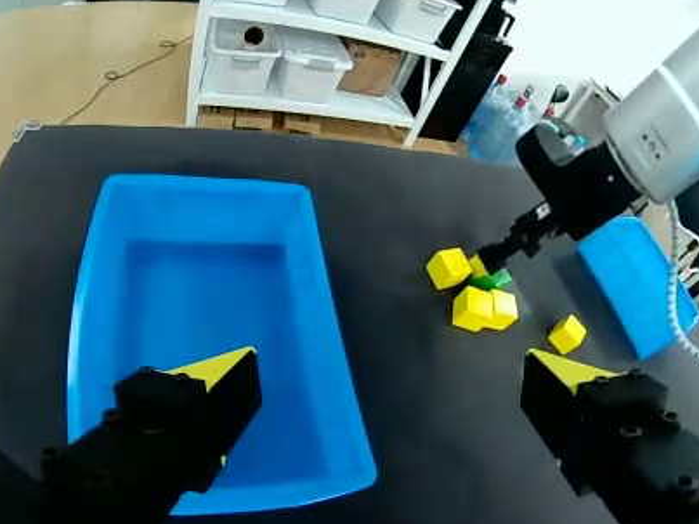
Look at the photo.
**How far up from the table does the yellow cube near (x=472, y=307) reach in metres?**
0.030m

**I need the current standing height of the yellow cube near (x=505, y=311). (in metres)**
0.028m

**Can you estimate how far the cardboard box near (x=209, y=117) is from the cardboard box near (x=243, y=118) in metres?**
0.161m

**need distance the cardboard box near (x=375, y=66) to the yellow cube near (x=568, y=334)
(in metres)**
1.568m

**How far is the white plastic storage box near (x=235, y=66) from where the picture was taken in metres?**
1.270m

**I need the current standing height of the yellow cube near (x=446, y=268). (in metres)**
0.029m

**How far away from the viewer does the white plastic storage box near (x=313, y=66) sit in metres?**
1.394m

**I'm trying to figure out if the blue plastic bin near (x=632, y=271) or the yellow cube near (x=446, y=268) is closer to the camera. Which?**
the yellow cube

